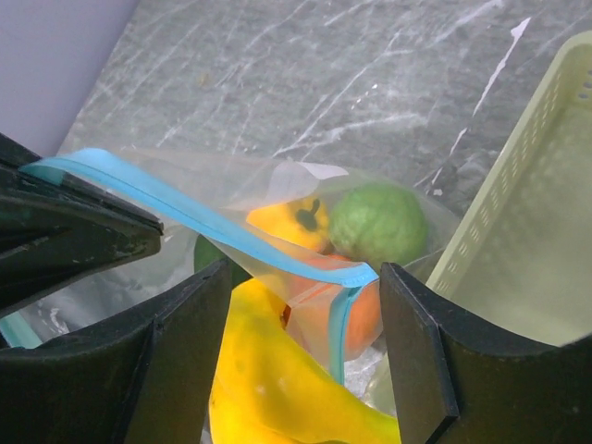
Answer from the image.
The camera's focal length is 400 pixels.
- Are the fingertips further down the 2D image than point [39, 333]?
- no
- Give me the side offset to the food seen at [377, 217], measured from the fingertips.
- 4.6 centimeters to the right
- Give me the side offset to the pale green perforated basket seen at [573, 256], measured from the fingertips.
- 20.2 centimeters to the right
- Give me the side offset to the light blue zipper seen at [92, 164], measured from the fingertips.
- 6.8 centimeters to the left
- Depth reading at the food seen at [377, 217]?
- ~28.9 centimeters
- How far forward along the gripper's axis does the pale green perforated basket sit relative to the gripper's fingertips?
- ~9.6 centimeters
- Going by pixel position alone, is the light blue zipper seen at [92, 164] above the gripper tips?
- yes
